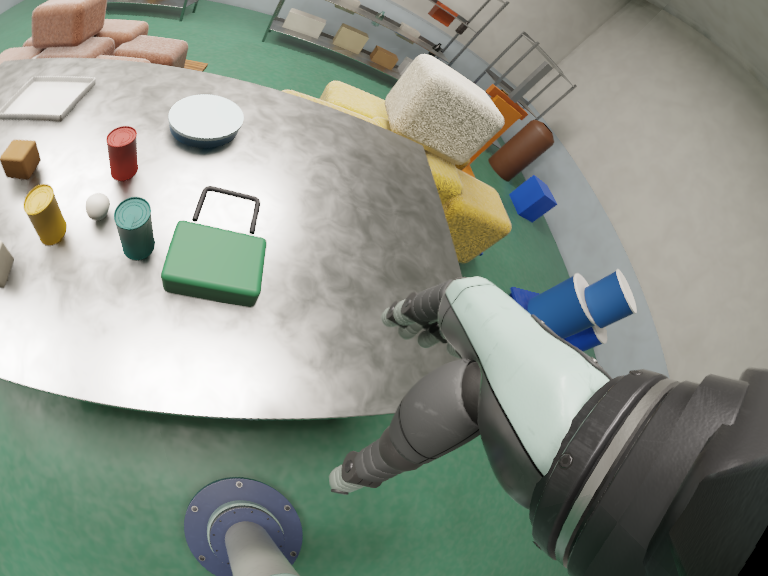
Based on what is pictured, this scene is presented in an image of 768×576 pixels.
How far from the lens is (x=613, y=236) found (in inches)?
124.92

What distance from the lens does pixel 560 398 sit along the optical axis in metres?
0.06

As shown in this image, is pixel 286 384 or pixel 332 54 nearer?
pixel 286 384

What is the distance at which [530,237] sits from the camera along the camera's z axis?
342.8 cm

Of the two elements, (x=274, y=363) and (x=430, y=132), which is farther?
(x=430, y=132)

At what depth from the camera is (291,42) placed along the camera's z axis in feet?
8.89

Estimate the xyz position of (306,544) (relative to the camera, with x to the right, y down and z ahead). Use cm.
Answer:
(-32.8, 108.5, 94.0)

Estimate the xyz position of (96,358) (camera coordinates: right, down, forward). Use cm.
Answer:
(-41.7, 10.2, 29.4)

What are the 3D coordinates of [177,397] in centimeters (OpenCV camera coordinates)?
(-29.6, 15.7, 34.8)

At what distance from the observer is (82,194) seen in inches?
13.79

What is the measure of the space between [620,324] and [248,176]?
4.08 metres

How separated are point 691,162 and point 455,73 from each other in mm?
3589

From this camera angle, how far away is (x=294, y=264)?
1.817ft

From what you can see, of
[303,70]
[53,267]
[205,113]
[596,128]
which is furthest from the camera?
[596,128]

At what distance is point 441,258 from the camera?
2.625 feet

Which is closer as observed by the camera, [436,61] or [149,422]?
[149,422]

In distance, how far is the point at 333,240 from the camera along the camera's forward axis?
2.065 ft

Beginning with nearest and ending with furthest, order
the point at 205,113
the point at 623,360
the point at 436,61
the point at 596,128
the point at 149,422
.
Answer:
the point at 205,113
the point at 149,422
the point at 436,61
the point at 623,360
the point at 596,128

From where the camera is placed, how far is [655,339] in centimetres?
254.3

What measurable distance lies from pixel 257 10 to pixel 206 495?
17.092 ft

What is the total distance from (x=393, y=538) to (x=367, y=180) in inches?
60.78

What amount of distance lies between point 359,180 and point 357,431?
110.7 cm

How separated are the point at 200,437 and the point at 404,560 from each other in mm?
1134
